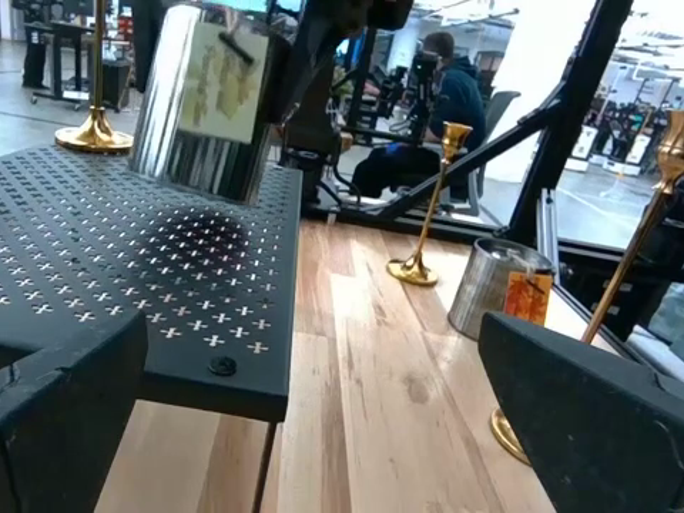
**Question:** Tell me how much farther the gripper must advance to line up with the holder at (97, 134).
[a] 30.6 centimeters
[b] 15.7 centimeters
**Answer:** a

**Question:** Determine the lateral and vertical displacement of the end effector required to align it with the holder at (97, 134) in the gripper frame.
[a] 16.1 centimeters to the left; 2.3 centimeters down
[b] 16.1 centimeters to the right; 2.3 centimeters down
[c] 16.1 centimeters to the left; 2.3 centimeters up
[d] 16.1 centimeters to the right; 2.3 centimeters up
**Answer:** c

